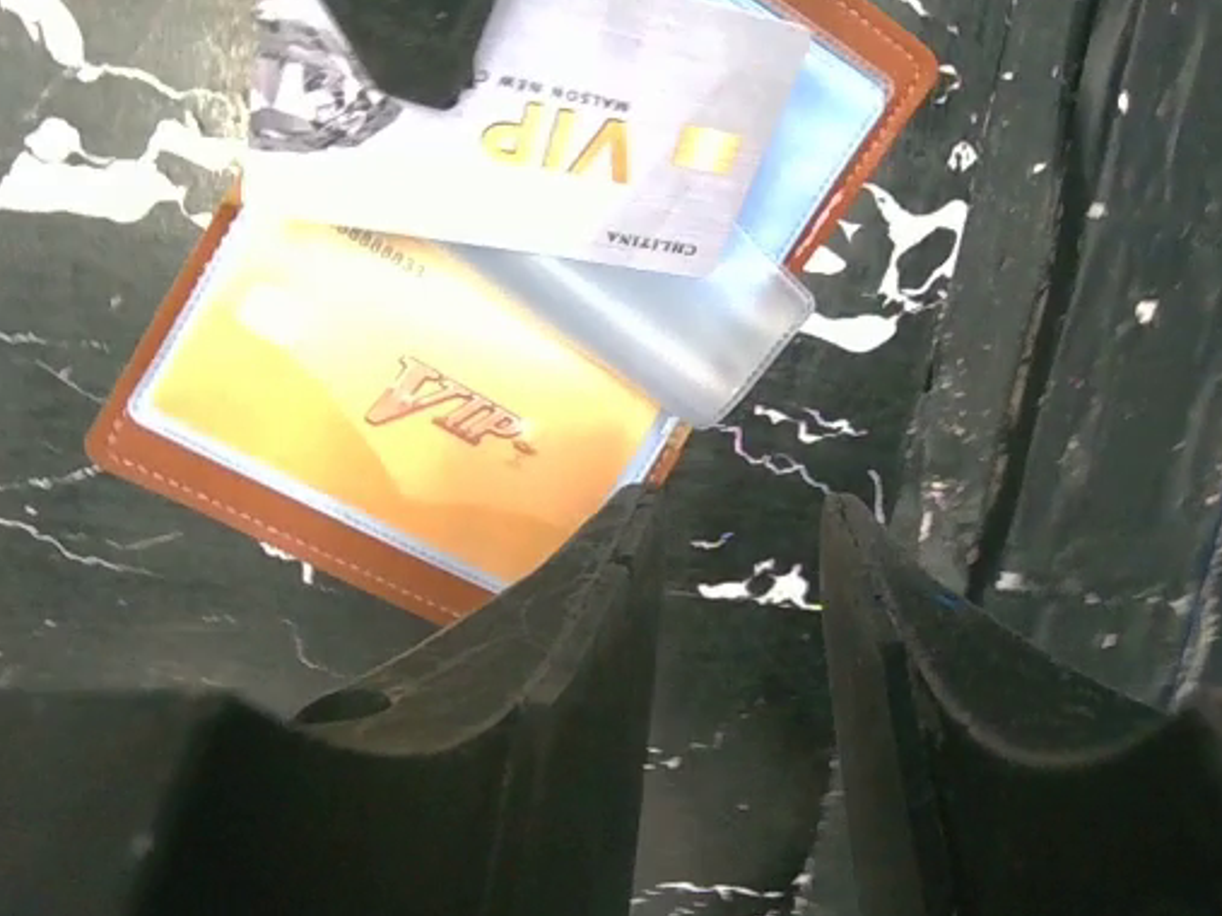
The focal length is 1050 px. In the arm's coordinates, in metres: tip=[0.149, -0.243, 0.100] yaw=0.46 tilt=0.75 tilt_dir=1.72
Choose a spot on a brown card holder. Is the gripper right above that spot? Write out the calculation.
Brown card holder: pixel (555, 444)
Going straight down, the gripper lands at: (645, 413)
Offset right in the image ≈ -0.018 m
Offset up in the image ≈ -0.005 m
Image right, in the arm's axes = (cos(yaw), sin(yaw)) = (cos(0.46), sin(0.46)) = (0.896, 0.444)
Image up, in the arm's axes = (-sin(yaw), cos(yaw)) = (-0.444, 0.896)
Move = offset right × image right + offset up × image up = -0.018 × (0.896, 0.444) + (-0.005) × (-0.444, 0.896) = (-0.014, -0.012) m
Goal = tip + move = (0.149, -0.243) + (-0.014, -0.012) = (0.135, -0.255) m
Distance to move = √((-0.014)² + (-0.012)²) = 0.018 m
Lined up (within 0.02 m)? 0.018 < 0.02, so yes
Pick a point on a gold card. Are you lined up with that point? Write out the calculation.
Gold card: pixel (355, 377)
Going straight down, the gripper lands at: (645, 413)
Offset right in the image ≈ -0.056 m
Offset up in the image ≈ 0.010 m
Image right, in the arm's axes = (cos(yaw), sin(yaw)) = (cos(0.46), sin(0.46)) = (0.896, 0.444)
Image up, in the arm's axes = (-sin(yaw), cos(yaw)) = (-0.444, 0.896)
Move = offset right × image right + offset up × image up = -0.056 × (0.896, 0.444) + 0.010 × (-0.444, 0.896) = (-0.055, -0.016) m
Goal = tip + move = (0.149, -0.243) + (-0.055, -0.016) = (0.094, -0.259) m
Distance to move = √((-0.055)² + (-0.016)²) = 0.057 m
Lined up (within 0.02 m)? 0.057 ≥ 0.02, so no
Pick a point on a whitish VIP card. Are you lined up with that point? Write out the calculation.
Whitish VIP card: pixel (589, 160)
Going straight down, the gripper lands at: (645, 413)
Offset right in the image ≈ -0.014 m
Offset up in the image ≈ 0.050 m
Image right, in the arm's axes = (cos(yaw), sin(yaw)) = (cos(0.46), sin(0.46)) = (0.896, 0.444)
Image up, in the arm's axes = (-sin(yaw), cos(yaw)) = (-0.444, 0.896)
Move = offset right × image right + offset up × image up = -0.014 × (0.896, 0.444) + 0.050 × (-0.444, 0.896) = (-0.035, 0.039) m
Goal = tip + move = (0.149, -0.243) + (-0.035, 0.039) = (0.114, -0.204) m
Distance to move = √((-0.035)² + 0.039²) = 0.052 m
Lined up (within 0.02 m)? 0.052 ≥ 0.02, so no
